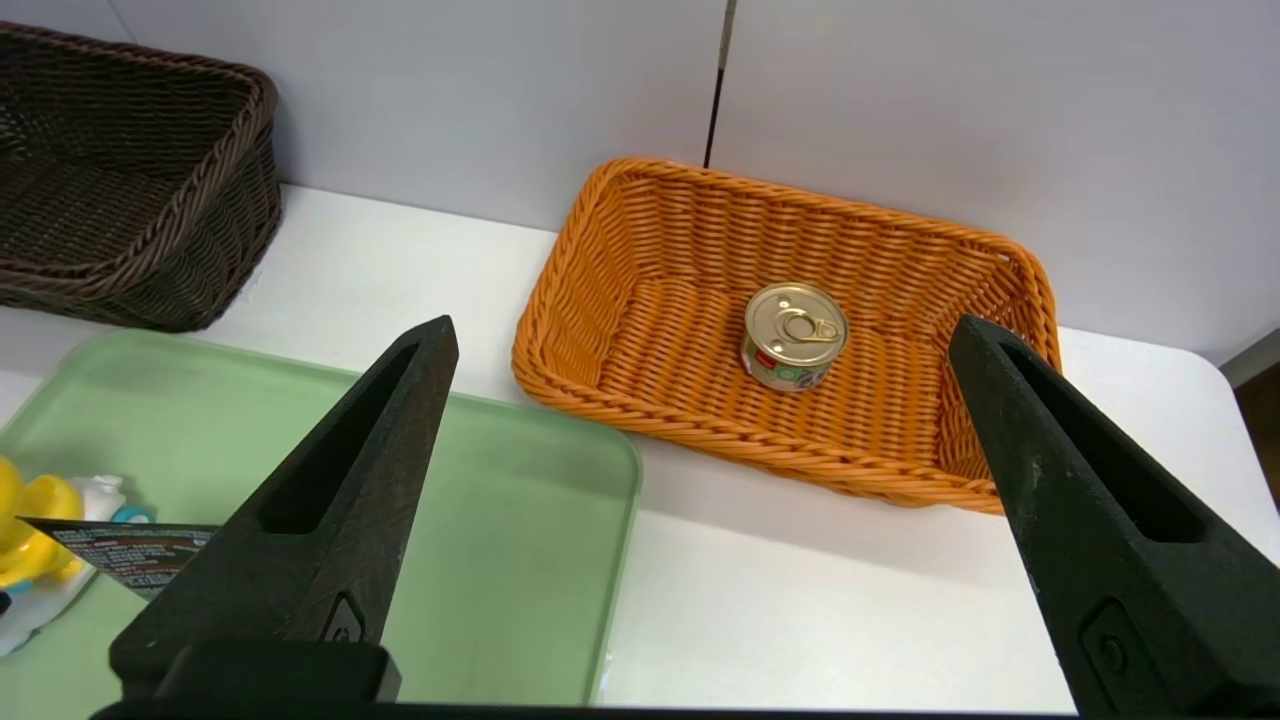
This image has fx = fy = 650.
Operator: Width across the small tin can at pixel 797,326, please. Round it.
Robot: 0.06 m.
Operator: Tell me the distance between the camera and the tray at pixel 180,413. Round it.
Robot: 0.41 m.
